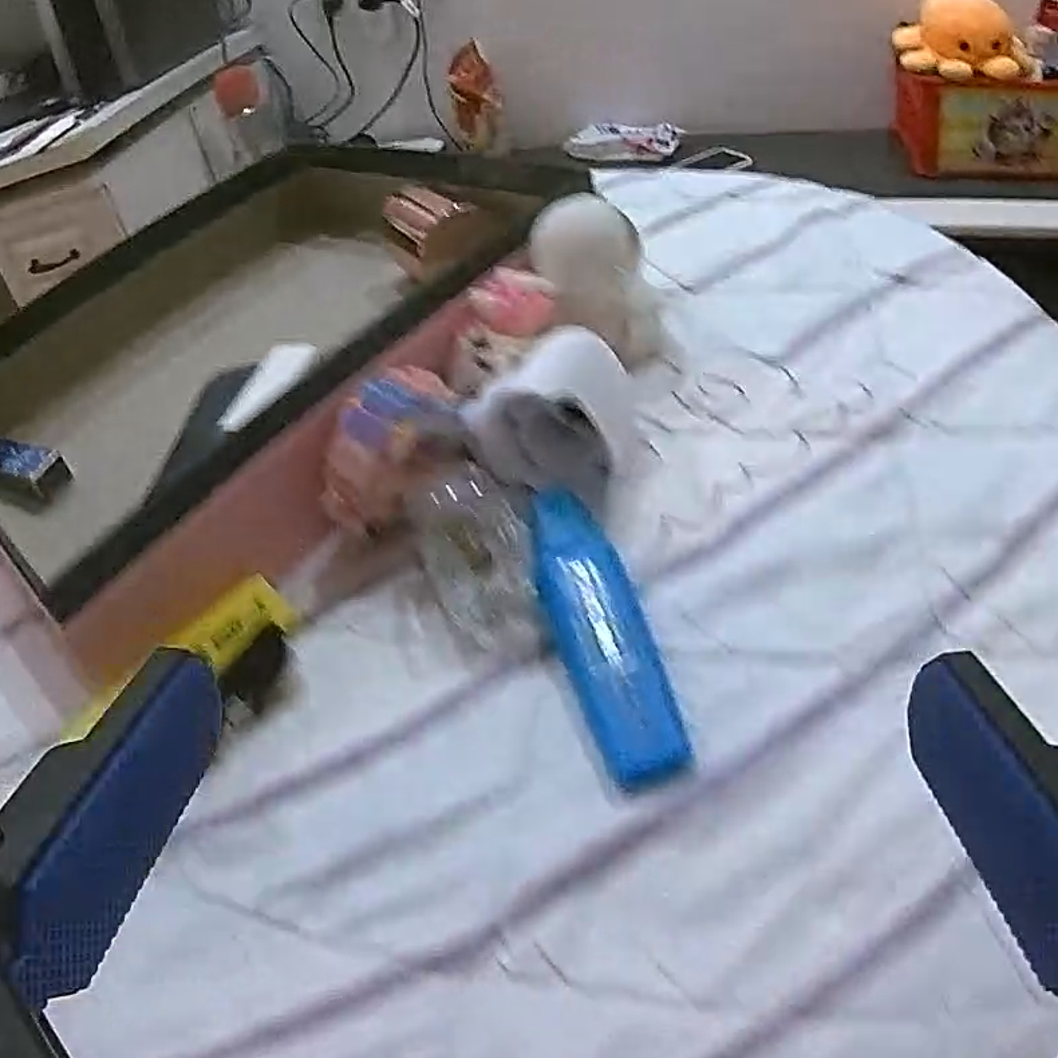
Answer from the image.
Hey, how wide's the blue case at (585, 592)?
2.6 cm

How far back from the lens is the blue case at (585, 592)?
22.9 cm

